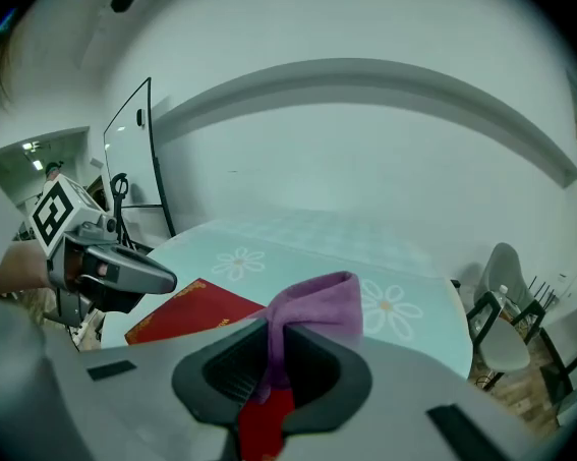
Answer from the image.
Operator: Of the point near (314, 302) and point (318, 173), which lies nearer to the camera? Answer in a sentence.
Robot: The point near (314, 302) is closer.
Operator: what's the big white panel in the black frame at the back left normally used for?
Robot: Writing and drawing with markers
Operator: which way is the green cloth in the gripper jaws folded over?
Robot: The cloth in the jaws is purple, not green, and its top flops over to the right.
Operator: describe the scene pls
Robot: A gripper in the foreground is holding a soft fabric item above a table with a pale, flower-patterned cover and a flat red item with gold decoration on it. Another handheld gripper with a black-and-white marker cube comes in from the left. The room has white walls, with a framed board at the back left and a chair on the right.
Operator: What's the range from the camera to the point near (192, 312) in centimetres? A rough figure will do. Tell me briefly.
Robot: Maybe 19 centimeters.
